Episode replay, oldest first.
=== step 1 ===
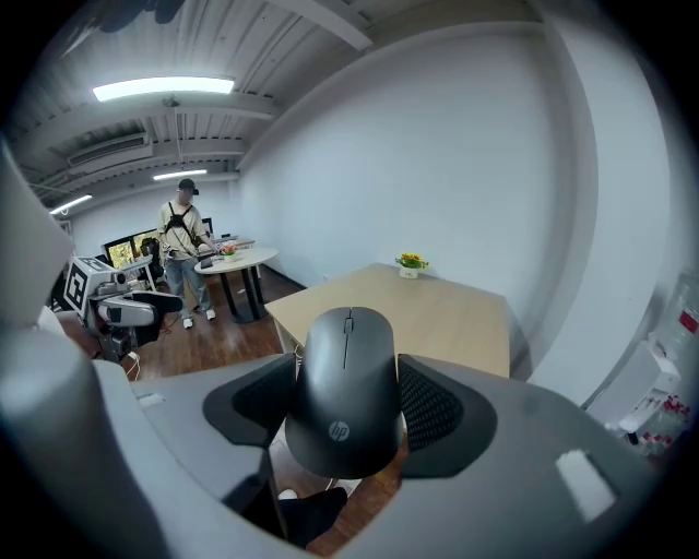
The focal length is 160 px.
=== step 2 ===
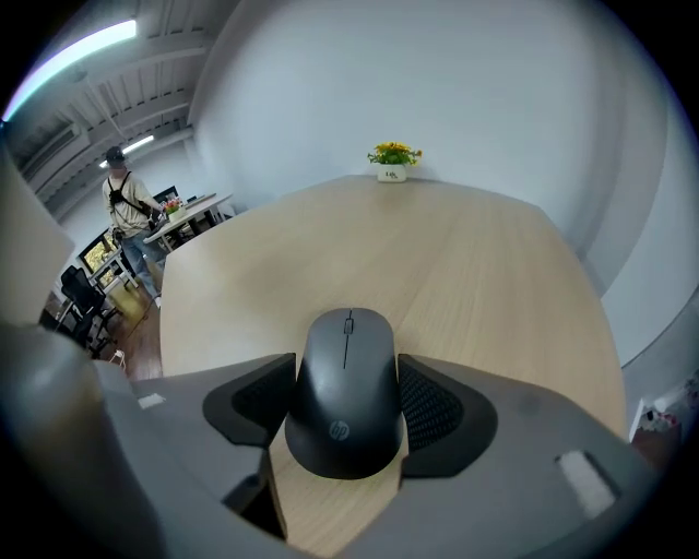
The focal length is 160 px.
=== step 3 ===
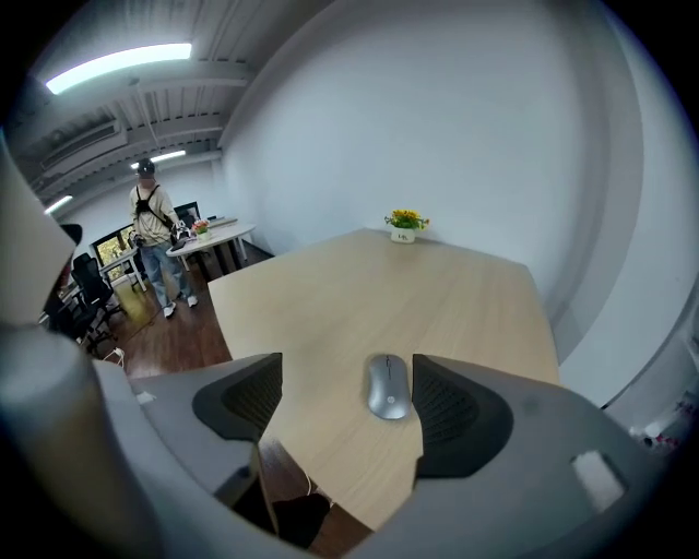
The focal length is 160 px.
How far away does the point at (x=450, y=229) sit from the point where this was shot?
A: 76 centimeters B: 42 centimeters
A
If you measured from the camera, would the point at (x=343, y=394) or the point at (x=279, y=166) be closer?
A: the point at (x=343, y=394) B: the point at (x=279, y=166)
A
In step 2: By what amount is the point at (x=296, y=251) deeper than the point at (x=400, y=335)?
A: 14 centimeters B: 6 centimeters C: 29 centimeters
A
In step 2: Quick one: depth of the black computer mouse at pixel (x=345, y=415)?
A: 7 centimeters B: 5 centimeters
A
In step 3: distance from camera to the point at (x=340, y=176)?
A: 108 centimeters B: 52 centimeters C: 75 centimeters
A
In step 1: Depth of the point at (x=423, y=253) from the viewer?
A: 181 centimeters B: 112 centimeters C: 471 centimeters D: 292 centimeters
B
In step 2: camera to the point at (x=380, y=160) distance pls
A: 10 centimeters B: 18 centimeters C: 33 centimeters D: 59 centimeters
D
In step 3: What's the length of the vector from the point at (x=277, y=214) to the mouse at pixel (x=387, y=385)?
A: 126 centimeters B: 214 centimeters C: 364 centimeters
B
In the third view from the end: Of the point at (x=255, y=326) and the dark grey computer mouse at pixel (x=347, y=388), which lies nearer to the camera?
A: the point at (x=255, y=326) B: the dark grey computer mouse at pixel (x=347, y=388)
B
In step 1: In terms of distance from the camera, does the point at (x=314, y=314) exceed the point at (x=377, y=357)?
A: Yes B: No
A
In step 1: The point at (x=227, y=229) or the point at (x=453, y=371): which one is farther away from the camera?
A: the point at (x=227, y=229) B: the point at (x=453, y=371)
A
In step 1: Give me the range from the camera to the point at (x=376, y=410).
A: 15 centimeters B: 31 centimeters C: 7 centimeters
C
